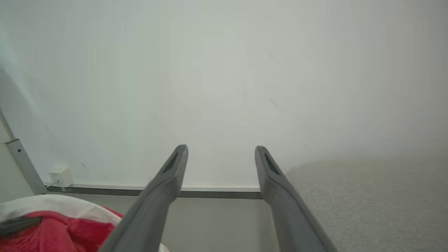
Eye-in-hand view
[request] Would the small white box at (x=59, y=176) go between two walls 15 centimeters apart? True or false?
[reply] true
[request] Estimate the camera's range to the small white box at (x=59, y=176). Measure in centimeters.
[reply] about 81.7 centimeters
